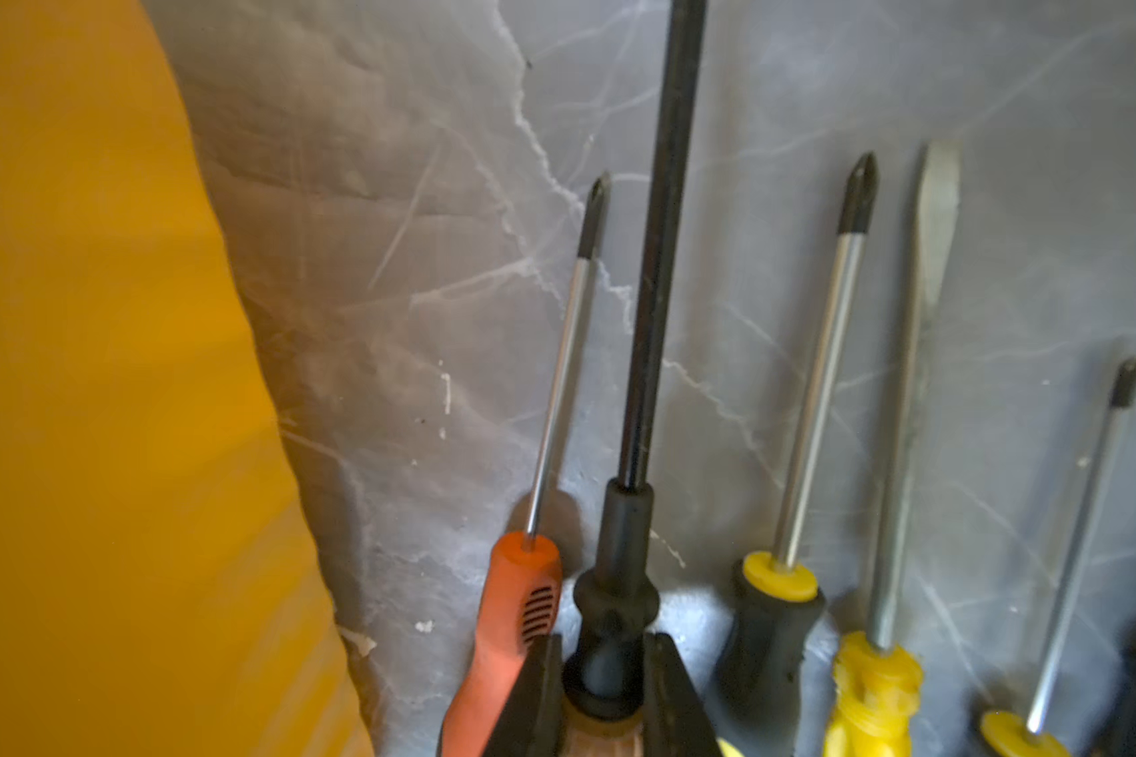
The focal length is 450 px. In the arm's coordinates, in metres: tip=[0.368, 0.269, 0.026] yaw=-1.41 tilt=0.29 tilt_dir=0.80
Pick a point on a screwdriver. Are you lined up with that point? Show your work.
Screwdriver: pixel (523, 576)
Going straight down, the gripper lands at: (586, 657)
Offset right in the picture ~ -0.014 m
Offset up in the picture ~ 0.016 m
Picture right, in the arm's axes = (cos(yaw), sin(yaw)) = (cos(-1.41), sin(-1.41)) = (0.160, -0.987)
Picture up, in the arm's axes = (-sin(yaw), cos(yaw)) = (0.987, 0.160)
Move = offset right * picture right + offset up * picture up = -0.014 * (0.160, -0.987) + 0.016 * (0.987, 0.160) = (0.014, 0.016) m
New position = tip + move = (0.368, 0.269) + (0.014, 0.016) = (0.382, 0.285) m
Length of the move = sqrt(0.014**2 + 0.016**2) = 0.021 m
Lined up (within 0.02 m)? 0.021 >= 0.02, so no
